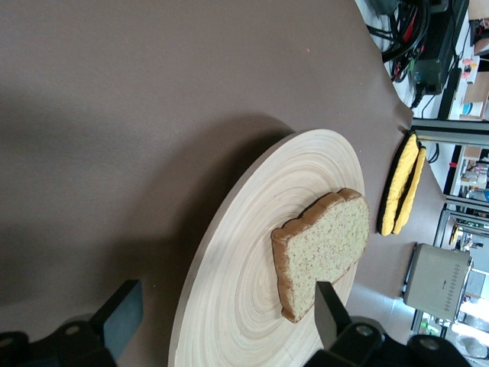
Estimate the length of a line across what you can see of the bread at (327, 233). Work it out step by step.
True size ≈ 14.3 cm
Edge pixels: (277, 284), (364, 197)
Size in pixels = √((364 - 277)² + (284 - 197)²) = 123 px
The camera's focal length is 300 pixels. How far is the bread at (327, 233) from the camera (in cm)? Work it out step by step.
Depth = focal length × true size / size in pixels = 300 × 14.3 / 123 = 34.9 cm
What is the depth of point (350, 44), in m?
0.371
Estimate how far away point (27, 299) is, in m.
0.147
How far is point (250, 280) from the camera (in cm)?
27.3
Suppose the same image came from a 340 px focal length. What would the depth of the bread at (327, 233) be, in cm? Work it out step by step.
Depth = focal length × true size / size in pixels = 340 × 14.3 / 123 = 39.5 cm
